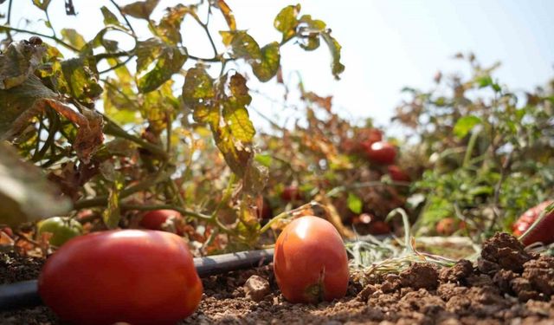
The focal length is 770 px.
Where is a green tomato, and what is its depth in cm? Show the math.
Position in the image: (60, 229)
Edge pixels: (38, 229), (82, 230)
Span in the image = sqrt((82 - 38)^2 + (230 - 229)^2) = 44 px
Real span ≈ 4.3 cm
Depth = focal length * real span / span in the image = 770 * 4.3 / 44 = 75.2 cm
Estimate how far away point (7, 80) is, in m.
0.56
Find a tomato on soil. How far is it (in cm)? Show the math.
Position in the image: (311, 261)
Edge pixels: (303, 217), (317, 301)
Span in the image = sqrt((317 - 303)^2 + (301 - 217)^2) = 85 px
Real span ≈ 6.6 cm
Depth = focal length * real span / span in the image = 770 * 6.6 / 85 = 59.8 cm
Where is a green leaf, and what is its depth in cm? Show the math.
Position in the image: (200, 94)
Edge pixels: (193, 68), (206, 122)
Span in the image = sqrt((206 - 193)^2 + (122 - 68)^2) = 56 px
Real span ≈ 4.9 cm
Depth = focal length * real span / span in the image = 770 * 4.9 / 56 = 67.4 cm
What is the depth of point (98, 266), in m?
0.52
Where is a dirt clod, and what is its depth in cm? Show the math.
Position in the image: (421, 276)
Edge pixels: (400, 277), (438, 275)
Span in the image = sqrt((438 - 400)^2 + (277 - 275)^2) = 38 px
Real span ≈ 2.9 cm
Depth = focal length * real span / span in the image = 770 * 2.9 / 38 = 58.8 cm
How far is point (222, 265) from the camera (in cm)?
67.3
